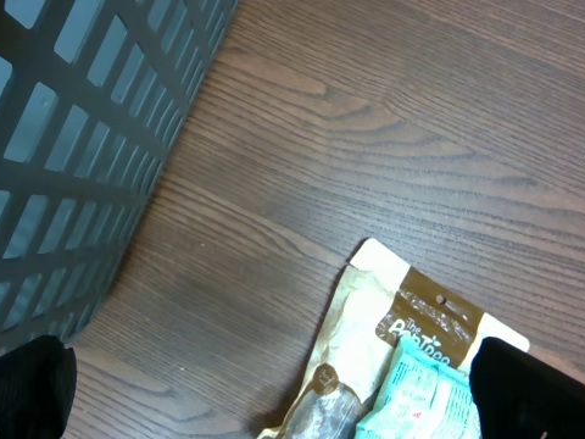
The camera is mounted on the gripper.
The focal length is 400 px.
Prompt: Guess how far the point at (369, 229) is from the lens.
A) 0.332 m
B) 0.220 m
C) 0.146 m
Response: A

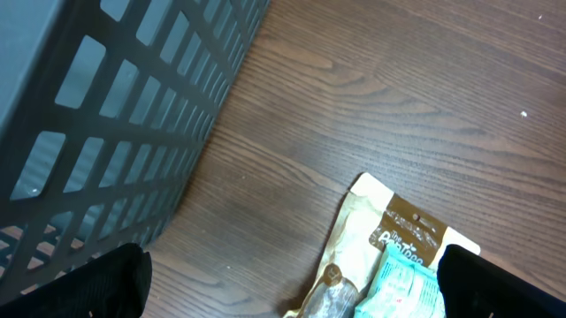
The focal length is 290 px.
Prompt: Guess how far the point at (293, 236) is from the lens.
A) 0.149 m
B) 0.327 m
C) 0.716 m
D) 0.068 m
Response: B

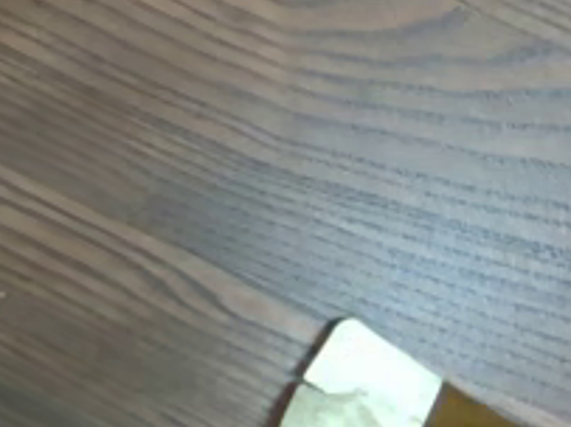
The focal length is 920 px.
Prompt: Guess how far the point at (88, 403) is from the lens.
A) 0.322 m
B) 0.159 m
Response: A

